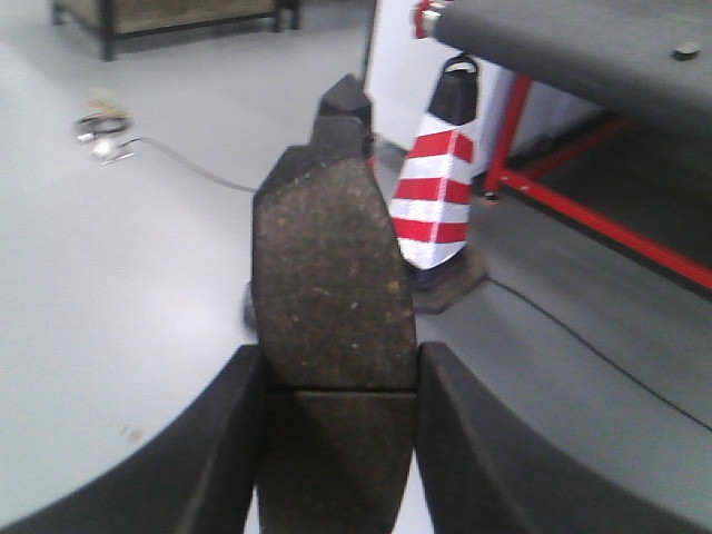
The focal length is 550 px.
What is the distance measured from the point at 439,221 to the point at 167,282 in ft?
2.547

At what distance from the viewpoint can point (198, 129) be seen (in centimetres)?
227.2

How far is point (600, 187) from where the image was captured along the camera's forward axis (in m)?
2.235

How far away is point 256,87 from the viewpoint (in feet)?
8.801

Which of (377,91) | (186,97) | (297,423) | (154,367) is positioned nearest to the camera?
(297,423)

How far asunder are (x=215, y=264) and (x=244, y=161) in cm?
61.6

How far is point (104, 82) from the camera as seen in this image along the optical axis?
2.518 metres

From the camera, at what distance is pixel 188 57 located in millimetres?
2872

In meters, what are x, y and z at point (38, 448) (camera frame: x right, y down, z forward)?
(-0.617, 0.418, 1.124)

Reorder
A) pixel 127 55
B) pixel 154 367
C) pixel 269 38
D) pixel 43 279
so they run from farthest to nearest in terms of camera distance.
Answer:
pixel 269 38 → pixel 127 55 → pixel 43 279 → pixel 154 367

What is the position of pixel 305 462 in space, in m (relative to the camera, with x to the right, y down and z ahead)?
(-0.009, 0.051, 0.128)

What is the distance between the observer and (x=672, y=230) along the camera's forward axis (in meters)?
2.028

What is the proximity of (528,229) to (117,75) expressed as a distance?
6.497ft

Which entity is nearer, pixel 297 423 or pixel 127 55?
pixel 297 423

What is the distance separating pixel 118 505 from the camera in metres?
0.071

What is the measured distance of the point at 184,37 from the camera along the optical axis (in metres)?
3.086

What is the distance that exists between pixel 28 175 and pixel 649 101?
184.5 cm

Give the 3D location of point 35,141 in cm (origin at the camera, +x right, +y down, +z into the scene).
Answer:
(-113.9, -37.5, 205.4)

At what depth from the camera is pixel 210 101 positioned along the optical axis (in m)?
2.489

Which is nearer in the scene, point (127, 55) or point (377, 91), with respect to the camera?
point (377, 91)

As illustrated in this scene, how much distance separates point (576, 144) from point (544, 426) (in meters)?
1.350

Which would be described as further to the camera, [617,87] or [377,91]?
[377,91]

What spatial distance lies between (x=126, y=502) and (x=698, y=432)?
5.255 feet
